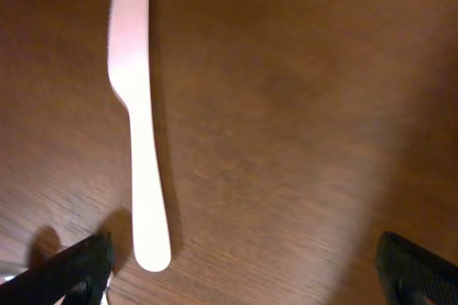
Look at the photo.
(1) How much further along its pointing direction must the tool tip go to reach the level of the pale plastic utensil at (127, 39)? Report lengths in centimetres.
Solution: 8.1 cm
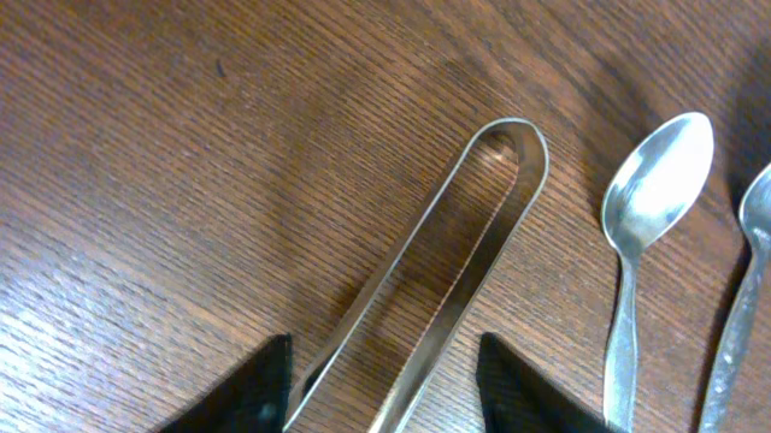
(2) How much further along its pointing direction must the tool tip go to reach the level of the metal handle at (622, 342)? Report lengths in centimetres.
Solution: 2.2 cm
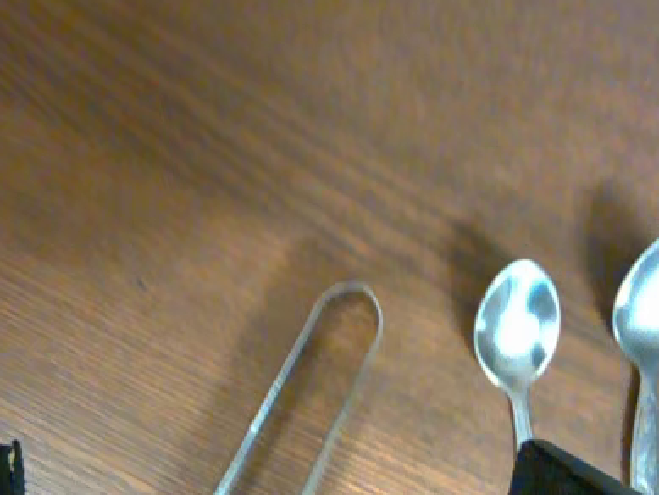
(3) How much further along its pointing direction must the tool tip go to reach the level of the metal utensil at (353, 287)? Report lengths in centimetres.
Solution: 9.9 cm
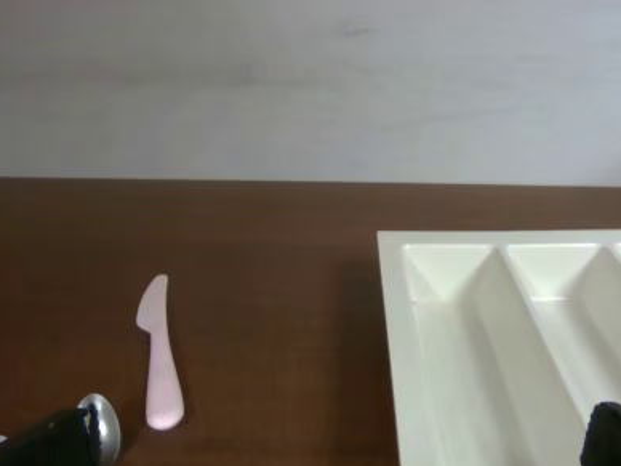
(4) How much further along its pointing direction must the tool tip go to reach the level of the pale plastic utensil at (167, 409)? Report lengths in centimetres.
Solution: 16.4 cm
